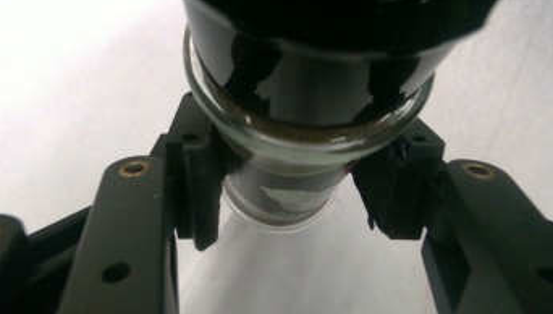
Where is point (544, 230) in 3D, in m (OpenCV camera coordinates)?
(0.042, 0.012, 0.057)

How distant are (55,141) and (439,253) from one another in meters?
0.166

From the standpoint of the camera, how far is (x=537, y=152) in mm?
188

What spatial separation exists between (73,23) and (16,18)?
0.098 ft

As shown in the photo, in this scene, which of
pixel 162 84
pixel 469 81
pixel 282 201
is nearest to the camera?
pixel 282 201

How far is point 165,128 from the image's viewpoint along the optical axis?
0.170 meters

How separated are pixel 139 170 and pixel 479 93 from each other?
194mm

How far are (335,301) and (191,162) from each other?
110 millimetres

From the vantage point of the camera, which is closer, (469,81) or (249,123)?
(249,123)

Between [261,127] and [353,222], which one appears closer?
[261,127]

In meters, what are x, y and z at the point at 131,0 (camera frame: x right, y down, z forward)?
(-0.083, -0.089, 0.195)

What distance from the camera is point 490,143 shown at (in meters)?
0.187

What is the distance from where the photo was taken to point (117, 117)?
0.169m

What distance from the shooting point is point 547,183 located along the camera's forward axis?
182mm

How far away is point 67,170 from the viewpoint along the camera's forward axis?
0.515ft

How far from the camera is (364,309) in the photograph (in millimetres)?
150

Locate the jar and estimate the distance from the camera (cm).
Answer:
(301, 138), 5.5 cm

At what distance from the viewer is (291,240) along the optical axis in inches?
6.18
